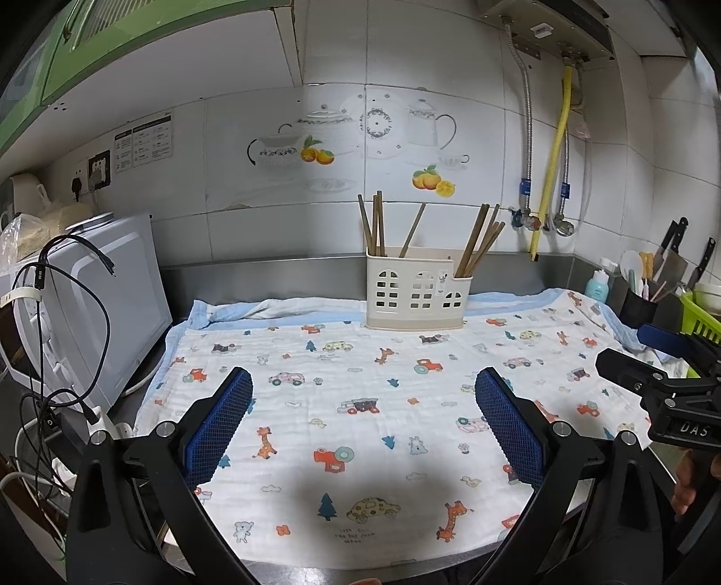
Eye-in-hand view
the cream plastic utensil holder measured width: 0.191 m
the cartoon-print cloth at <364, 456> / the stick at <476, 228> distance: 0.374 m
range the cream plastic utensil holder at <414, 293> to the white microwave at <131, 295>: 0.501 m
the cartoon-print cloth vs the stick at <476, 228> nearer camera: the cartoon-print cloth
